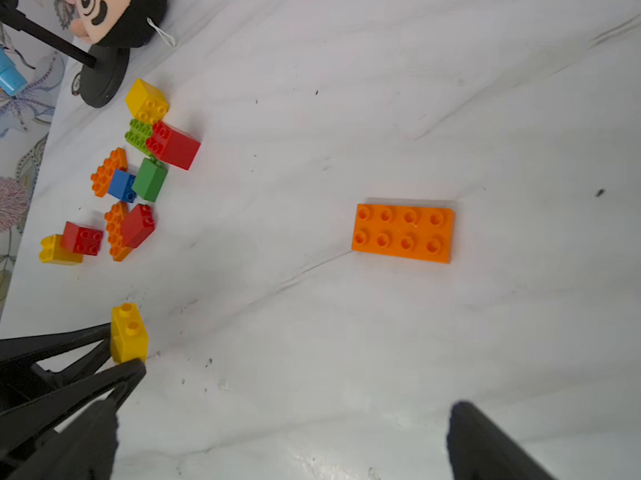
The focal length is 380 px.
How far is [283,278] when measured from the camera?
307 millimetres

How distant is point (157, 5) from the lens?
0.439 m

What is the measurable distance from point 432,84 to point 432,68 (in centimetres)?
1.2

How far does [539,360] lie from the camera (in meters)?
0.217

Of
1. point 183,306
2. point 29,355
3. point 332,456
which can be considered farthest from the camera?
point 183,306

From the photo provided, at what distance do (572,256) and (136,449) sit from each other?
0.395 m

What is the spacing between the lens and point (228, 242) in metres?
0.343

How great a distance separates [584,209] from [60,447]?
247 millimetres

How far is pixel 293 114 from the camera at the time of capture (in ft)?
1.075

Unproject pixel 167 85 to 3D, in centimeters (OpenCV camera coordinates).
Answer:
(-18.9, -17.8, 43.3)

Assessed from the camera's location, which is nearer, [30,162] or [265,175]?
[265,175]

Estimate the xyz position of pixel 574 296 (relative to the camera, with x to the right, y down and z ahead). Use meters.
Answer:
(0.131, 0.026, 0.214)

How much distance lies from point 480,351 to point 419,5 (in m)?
0.230

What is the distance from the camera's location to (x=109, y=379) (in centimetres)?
21.3

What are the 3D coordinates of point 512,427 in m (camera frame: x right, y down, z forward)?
(0.101, 0.093, 0.219)

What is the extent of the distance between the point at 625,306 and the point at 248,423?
253 millimetres

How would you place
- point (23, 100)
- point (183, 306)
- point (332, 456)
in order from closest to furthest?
point (332, 456), point (183, 306), point (23, 100)

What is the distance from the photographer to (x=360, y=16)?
0.307 meters

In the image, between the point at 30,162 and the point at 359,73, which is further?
the point at 30,162

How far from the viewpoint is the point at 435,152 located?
0.260m

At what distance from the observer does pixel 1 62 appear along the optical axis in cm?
37.2

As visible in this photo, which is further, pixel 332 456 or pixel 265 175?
pixel 265 175

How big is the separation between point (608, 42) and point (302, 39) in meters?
0.221
